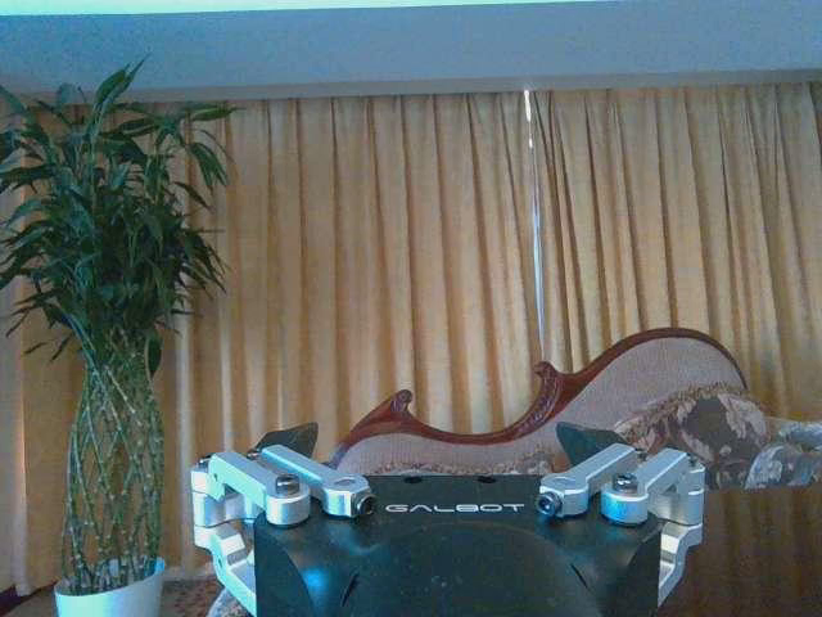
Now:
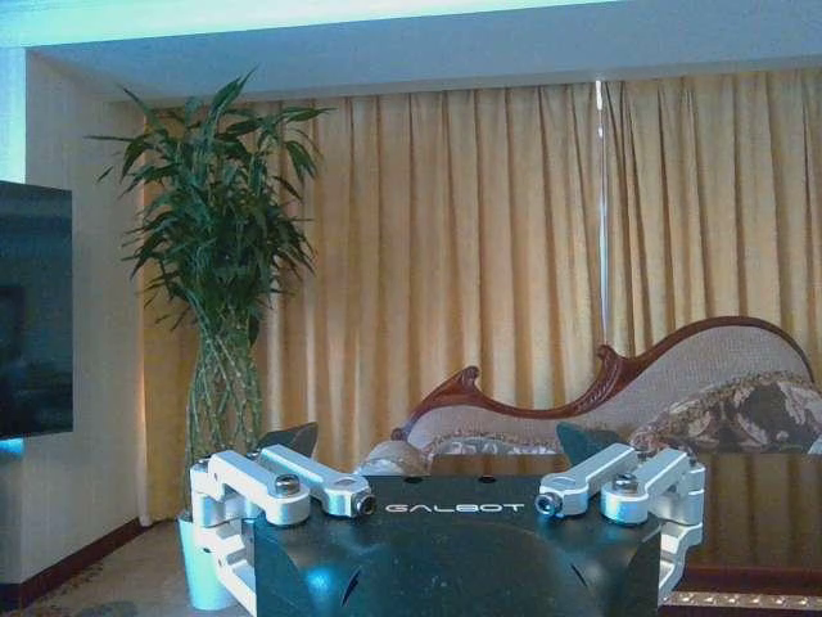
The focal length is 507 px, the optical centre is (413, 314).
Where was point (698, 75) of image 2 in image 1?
[622, 88]
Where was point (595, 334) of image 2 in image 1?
[532, 351]
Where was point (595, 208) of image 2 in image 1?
[527, 220]
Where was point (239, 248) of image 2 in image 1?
[132, 264]
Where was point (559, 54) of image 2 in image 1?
[487, 59]
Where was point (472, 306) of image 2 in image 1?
[403, 324]
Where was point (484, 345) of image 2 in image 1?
[418, 366]
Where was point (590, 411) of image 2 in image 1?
[530, 434]
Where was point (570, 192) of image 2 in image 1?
[502, 203]
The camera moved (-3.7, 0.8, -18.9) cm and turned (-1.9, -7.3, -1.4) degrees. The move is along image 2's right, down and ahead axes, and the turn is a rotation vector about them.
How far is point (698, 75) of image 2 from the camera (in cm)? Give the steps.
In image 1: (622, 88)
Lens distortion: small
Without the rotation = (622, 88) rotated by (1.9, 7.3, 1.4) degrees = (713, 58)
Shift in y = 58 - 75 = -17 px
Pixels from centre = 58 - 314 = -256 px
Depth = (focal length × move down - pixels from centre × move ahead) / shift = (507 × 0.8 - (-256) × (-18.9)) / (-17) = (405.6 - 4838.4) / (-17) = -4432.8 / (-17) = 260.8 cm
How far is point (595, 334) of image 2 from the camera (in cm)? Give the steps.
In image 1: (532, 351)
Lens distortion: small
Without the rotation = (532, 351) rotated by (1.9, 7.3, 1.4) degrees = (602, 339)
Shift in x = 602 - 595 = 7 px, too small to triangulate
Depth by eye ≈ 257.4 cm
